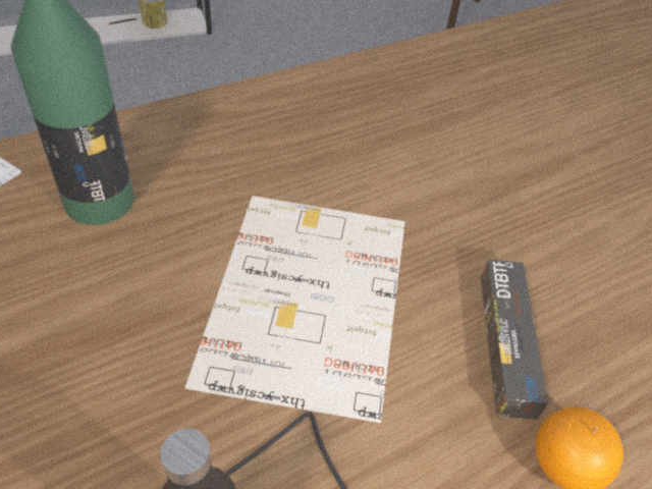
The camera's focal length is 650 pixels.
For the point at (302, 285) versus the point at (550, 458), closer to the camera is the point at (550, 458).
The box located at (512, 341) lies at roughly 718 millimeters from the camera.
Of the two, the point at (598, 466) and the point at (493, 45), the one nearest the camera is the point at (598, 466).
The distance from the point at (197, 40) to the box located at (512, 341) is 1889 millimeters.
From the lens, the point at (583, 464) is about 600 millimeters away.
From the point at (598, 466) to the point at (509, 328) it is 178 millimeters.
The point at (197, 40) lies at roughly 2291 millimeters from the camera.
